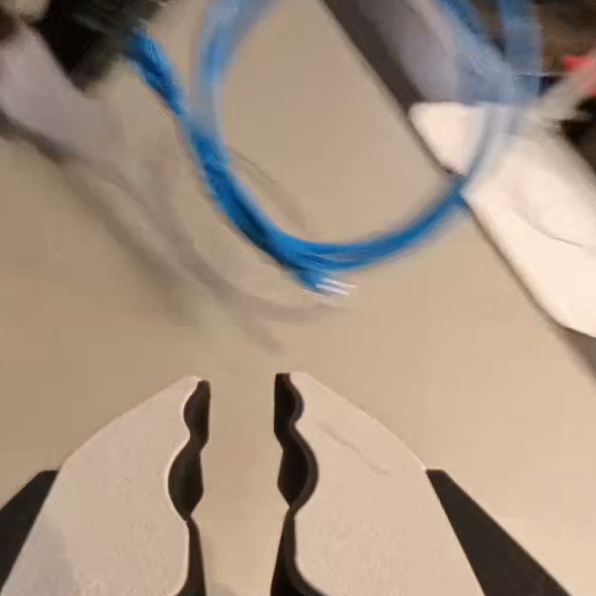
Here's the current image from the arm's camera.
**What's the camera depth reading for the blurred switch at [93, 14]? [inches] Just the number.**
9.3

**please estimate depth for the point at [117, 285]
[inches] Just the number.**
10.5

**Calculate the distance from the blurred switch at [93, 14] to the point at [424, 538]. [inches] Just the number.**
9.6

